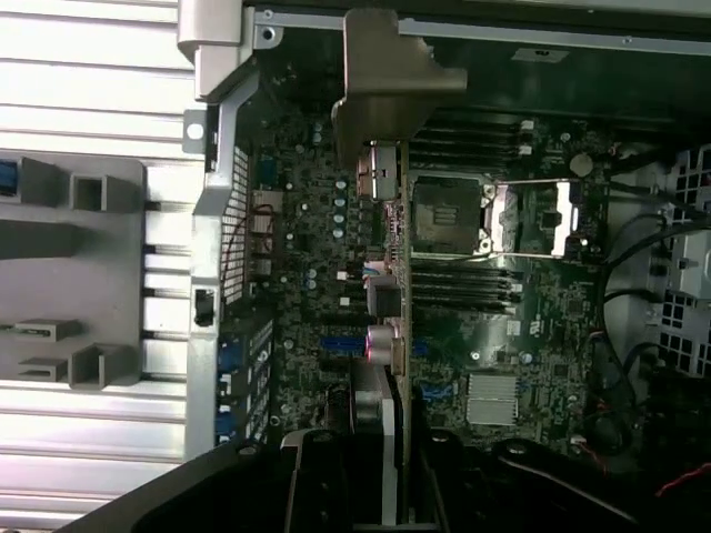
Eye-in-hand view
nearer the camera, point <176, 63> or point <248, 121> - Point <248, 121>
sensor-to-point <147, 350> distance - 40.5 cm
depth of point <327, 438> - 10.9 cm
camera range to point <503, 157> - 37.2 cm
